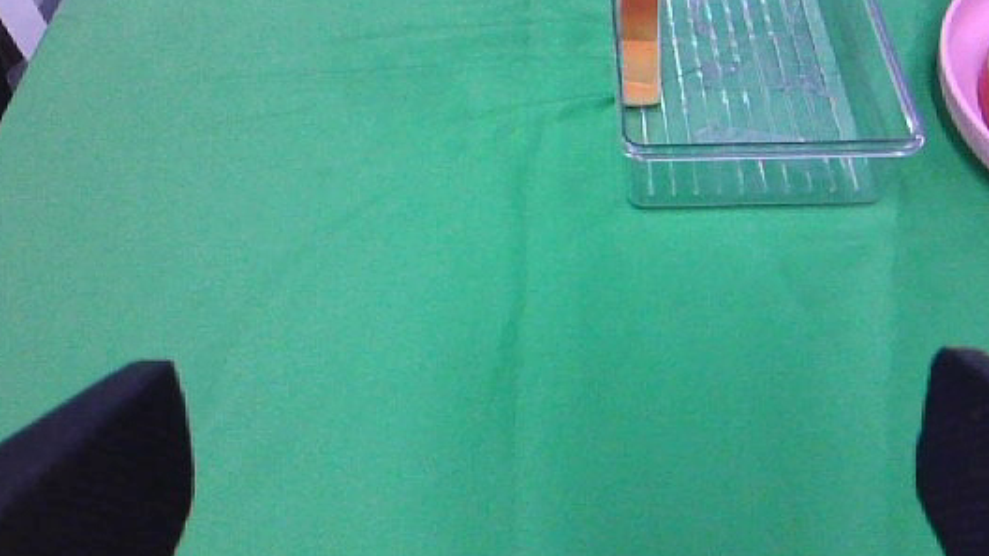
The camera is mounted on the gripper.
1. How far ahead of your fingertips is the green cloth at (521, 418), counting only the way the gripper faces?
220 millimetres
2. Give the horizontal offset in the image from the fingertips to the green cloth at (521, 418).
Left 10 millimetres
